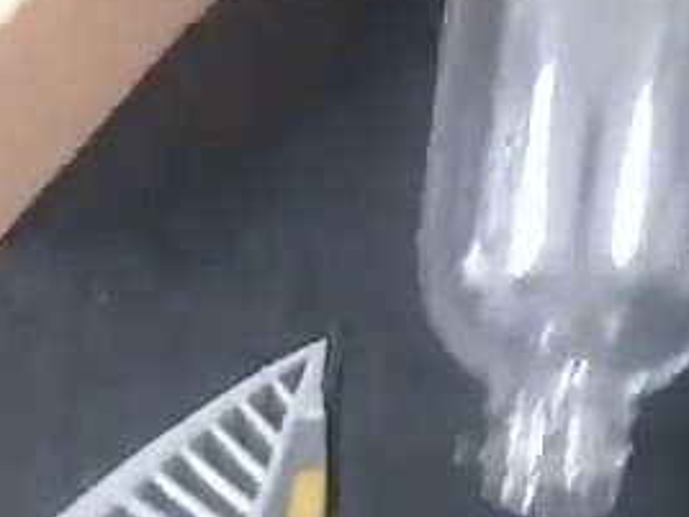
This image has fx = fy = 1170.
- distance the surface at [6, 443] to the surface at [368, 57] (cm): 9
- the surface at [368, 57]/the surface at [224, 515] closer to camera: surface at [224, 515]
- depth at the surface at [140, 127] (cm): 20
